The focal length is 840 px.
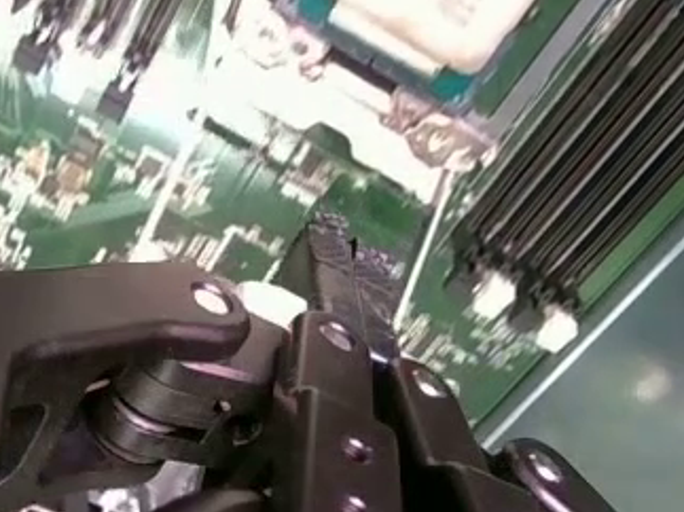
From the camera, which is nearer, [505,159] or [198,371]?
[198,371]

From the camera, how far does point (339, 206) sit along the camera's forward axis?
22.2 cm

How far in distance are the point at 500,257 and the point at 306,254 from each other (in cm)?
7.9

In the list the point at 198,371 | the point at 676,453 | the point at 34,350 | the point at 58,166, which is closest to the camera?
the point at 34,350

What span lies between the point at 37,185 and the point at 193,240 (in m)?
0.04

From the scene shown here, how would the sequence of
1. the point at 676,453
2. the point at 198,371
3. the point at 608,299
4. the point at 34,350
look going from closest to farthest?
1. the point at 34,350
2. the point at 198,371
3. the point at 676,453
4. the point at 608,299

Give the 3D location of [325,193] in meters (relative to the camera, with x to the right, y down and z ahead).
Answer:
(-0.005, -0.016, 0.220)

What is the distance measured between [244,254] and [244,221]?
0.034ft

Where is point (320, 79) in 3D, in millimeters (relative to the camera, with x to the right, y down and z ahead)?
(-5, -40, 199)

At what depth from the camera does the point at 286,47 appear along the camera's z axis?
0.20 meters

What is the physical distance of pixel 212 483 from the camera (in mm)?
112

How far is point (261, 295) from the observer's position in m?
0.14

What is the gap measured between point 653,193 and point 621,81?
31 millimetres

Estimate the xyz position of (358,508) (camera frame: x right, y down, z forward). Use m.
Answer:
(0.002, 0.025, 0.083)

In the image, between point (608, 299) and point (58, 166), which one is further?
point (608, 299)

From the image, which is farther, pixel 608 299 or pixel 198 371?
pixel 608 299

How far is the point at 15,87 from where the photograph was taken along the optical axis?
20.3 centimetres

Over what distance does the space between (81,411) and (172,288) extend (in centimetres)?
2.0

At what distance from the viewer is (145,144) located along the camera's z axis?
21.1cm

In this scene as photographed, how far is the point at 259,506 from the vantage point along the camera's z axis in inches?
3.37

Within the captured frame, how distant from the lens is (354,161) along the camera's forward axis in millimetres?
216

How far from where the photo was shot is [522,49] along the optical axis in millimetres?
203
